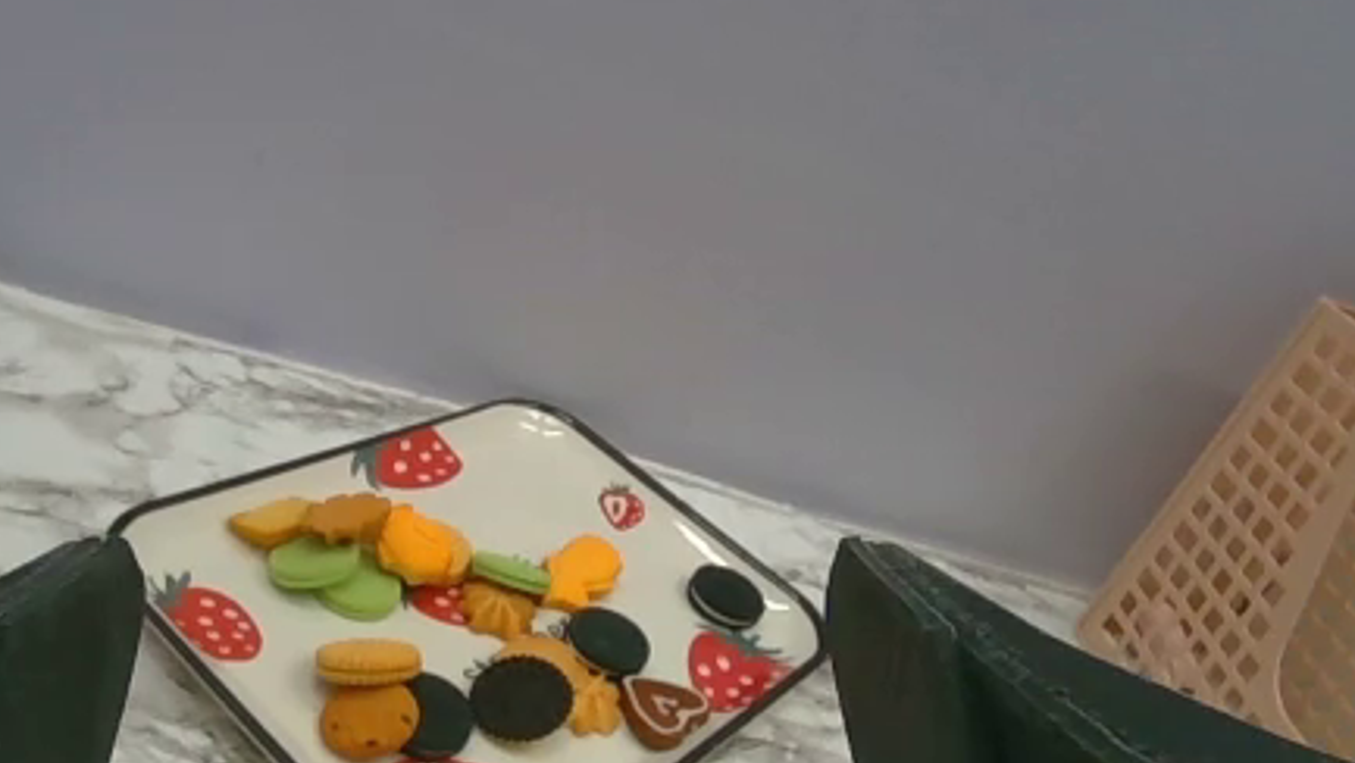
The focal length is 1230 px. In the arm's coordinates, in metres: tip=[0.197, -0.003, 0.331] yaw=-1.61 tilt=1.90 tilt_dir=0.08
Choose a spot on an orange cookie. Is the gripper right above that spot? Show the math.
Orange cookie: at (370, 720)
Where the gripper would land: below the picture
Offset right in the picture: about 0.035 m
Offset up in the picture: about 0.279 m
Picture right, in the arm's axes = (cos(yaw), sin(yaw)) = (cos(-1.61), sin(-1.61)) = (-0.039, -0.999)
Picture up, in the arm's axes = (-sin(yaw), cos(yaw)) = (0.999, -0.039)
Move = offset right * picture right + offset up * picture up = 0.035 * (-0.039, -0.999) + 0.279 * (0.999, -0.039) = (0.277, -0.046) m
New position = tip + move = (0.197, -0.003) + (0.277, -0.046) = (0.474, -0.049) m
Distance to move = sqrt(0.277^2 + (-0.046)^2) = 0.281 m
Lined up (within 0.02 m)? 0.281 >= 0.02, so no
